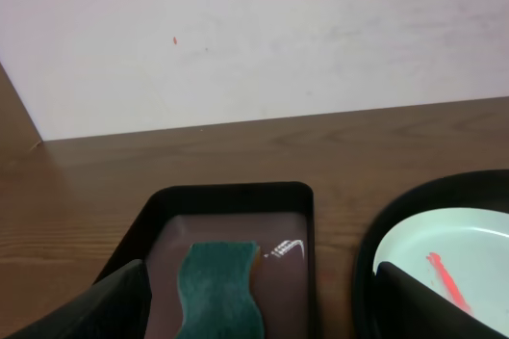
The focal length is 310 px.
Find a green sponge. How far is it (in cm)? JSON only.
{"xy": [218, 306], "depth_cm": 24.4}
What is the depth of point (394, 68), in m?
0.550
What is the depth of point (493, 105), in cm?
53.9
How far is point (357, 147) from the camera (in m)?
0.480
